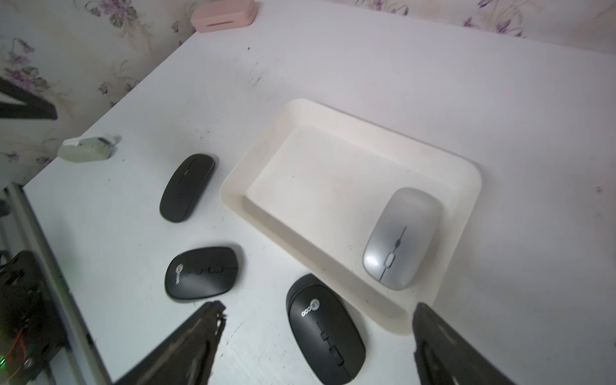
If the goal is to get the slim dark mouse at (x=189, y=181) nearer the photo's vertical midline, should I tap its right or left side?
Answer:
left
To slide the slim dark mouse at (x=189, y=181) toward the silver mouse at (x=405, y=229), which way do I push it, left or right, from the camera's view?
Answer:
right
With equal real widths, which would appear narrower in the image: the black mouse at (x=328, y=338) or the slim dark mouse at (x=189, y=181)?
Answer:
the slim dark mouse
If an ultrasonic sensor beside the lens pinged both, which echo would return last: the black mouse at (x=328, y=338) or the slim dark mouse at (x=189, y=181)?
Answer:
the slim dark mouse
